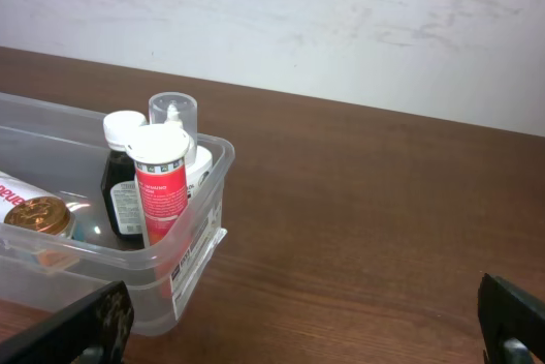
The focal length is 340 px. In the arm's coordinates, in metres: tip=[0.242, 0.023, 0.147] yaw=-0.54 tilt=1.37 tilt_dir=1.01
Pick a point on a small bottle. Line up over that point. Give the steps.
Small bottle: pixel (123, 121)
Where the gripper would land: below the picture
Offset right in the picture ≈ -0.121 m
Offset up in the picture ≈ 0.167 m
Picture right, in the arm's axes = (cos(yaw), sin(yaw)) = (cos(-0.54), sin(-0.54)) = (0.858, -0.514)
Picture up, in the arm's axes = (-sin(yaw), cos(yaw)) = (0.514, 0.858)
Move = offset right × picture right + offset up × picture up = -0.121 × (0.858, -0.514) + 0.167 × (0.514, 0.858) = (-0.018, 0.205) m
Goal = tip + move = (0.242, 0.023) + (-0.018, 0.205) = (0.224, 0.228) m
Length of the move = √((-0.018)² + 0.205²) = 0.206 m
Lined up before the move (within 0.02 m)? 0.206 ≥ 0.02, so no
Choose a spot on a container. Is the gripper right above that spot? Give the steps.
Container: pixel (15, 125)
Where the gripper would land: below the picture
Offset right in the picture ≈ -0.246 m
Offset up in the picture ≈ 0.218 m
Picture right, in the arm's axes = (cos(yaw), sin(yaw)) = (cos(-0.54), sin(-0.54)) = (0.858, -0.514)
Picture up, in the arm's axes = (-sin(yaw), cos(yaw)) = (0.514, 0.858)
Move = offset right × picture right + offset up × picture up = -0.246 × (0.858, -0.514) + 0.218 × (0.514, 0.858) = (-0.099, 0.313) m
Goal = tip + move = (0.242, 0.023) + (-0.099, 0.313) = (0.143, 0.336) m
Length of the move = √((-0.099)² + 0.313²) = 0.328 m
Lined up (within 0.02 m)? 0.328 ≥ 0.02, so no
